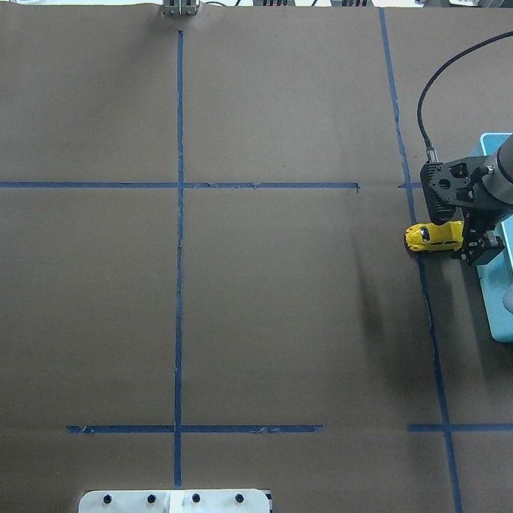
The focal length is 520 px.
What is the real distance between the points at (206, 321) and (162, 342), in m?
0.077
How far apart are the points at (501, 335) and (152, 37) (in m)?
0.808
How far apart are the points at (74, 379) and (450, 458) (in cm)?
56.3
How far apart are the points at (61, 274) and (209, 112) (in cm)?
39.8
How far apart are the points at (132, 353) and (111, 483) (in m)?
0.184
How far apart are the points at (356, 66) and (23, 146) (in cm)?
64.3
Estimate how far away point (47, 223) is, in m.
0.869
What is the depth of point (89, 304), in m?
0.824
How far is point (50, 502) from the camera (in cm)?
71.9
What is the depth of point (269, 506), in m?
0.712
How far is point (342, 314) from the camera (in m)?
0.821
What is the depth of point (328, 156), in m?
0.926
